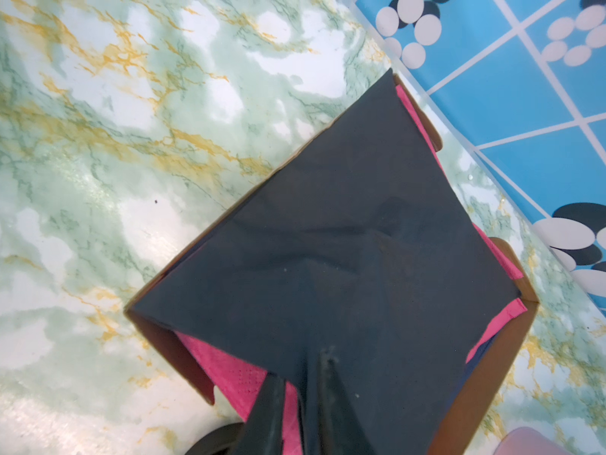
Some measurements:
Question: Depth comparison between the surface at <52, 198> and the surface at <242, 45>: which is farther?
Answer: the surface at <242, 45>

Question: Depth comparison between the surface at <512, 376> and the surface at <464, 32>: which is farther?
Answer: the surface at <512, 376>

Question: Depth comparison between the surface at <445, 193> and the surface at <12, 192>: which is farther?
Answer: the surface at <445, 193>

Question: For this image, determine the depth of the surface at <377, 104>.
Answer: 18.0 cm

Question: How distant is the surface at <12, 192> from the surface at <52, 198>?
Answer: 1.9 cm

